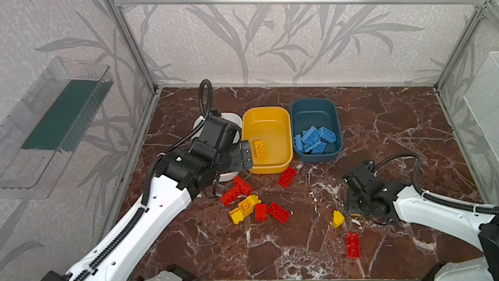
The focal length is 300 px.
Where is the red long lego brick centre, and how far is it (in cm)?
(274, 210), 88.9 cm
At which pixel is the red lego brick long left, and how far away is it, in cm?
(228, 197), 90.3 cm
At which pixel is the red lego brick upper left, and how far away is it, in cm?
(240, 187), 91.9 cm
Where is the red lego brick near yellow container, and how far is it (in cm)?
(290, 173), 96.1 cm
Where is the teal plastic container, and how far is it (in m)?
(306, 113), 1.132 m
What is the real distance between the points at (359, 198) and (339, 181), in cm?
17.7
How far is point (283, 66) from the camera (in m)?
1.208
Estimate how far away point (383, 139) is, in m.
1.070
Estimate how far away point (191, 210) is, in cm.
90.7
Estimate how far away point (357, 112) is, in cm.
114.7
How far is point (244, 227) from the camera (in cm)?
87.2
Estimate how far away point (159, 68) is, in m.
1.200
